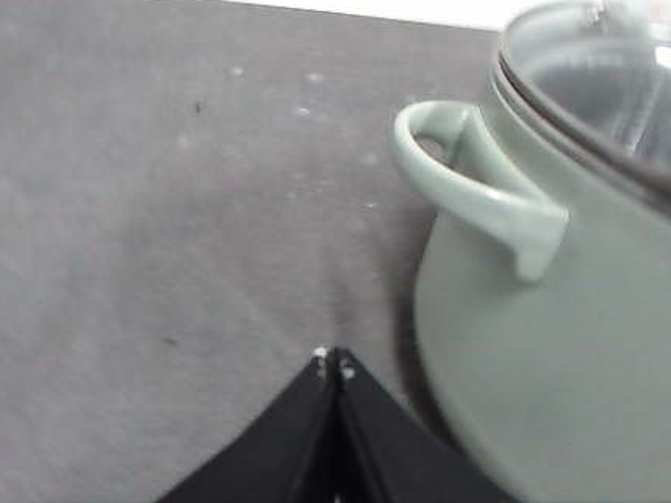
Input: The spot at pixel (379, 202) is how far from the camera in mm? Digits only.
Output: 428
Input: Order the spot at pixel (63, 486) and the large round sage-green electric pot @ (637, 356) by distance to the camera: which is closest?
Output: large round sage-green electric pot @ (637, 356)
Input: From the camera, how far is the spot at pixel (57, 177) in mm? Digits only.
Output: 392
Input: the spot at pixel (465, 410) further than 200 mm from cam
Output: yes
